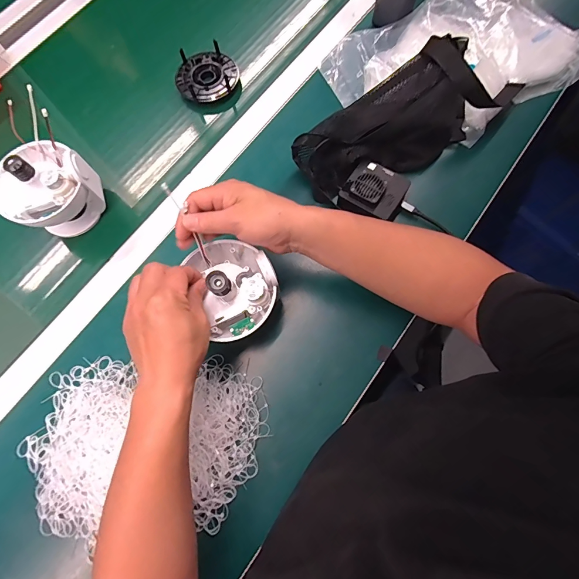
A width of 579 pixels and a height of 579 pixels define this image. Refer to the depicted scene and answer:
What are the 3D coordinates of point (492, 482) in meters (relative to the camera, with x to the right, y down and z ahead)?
(0.123, 0.117, 0.213)

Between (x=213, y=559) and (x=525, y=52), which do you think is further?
(x=525, y=52)

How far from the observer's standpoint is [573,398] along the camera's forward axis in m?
0.225

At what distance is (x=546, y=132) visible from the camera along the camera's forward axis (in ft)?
2.081

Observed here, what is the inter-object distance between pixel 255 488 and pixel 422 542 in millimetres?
242

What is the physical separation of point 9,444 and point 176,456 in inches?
10.97

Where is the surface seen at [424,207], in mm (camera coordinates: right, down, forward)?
(237, -145, 605)

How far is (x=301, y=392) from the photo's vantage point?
435 mm

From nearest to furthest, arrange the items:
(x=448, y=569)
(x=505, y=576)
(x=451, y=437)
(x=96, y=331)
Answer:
(x=505, y=576)
(x=448, y=569)
(x=451, y=437)
(x=96, y=331)

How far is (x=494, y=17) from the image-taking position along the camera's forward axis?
0.505 m

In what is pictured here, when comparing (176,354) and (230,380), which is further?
(230,380)

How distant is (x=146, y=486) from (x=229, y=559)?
6.82 inches

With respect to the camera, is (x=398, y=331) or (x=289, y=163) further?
(x=289, y=163)

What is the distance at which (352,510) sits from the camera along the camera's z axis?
29.3 centimetres

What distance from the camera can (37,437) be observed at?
16.80 inches

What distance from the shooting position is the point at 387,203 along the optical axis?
0.457 m

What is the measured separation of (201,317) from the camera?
1.164ft

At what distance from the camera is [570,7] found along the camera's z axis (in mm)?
536

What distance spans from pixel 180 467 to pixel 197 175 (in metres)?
0.404

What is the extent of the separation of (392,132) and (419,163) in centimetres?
6.8

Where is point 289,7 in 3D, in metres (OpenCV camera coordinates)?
(0.000, -0.492, 0.593)

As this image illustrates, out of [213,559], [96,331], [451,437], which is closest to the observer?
[451,437]
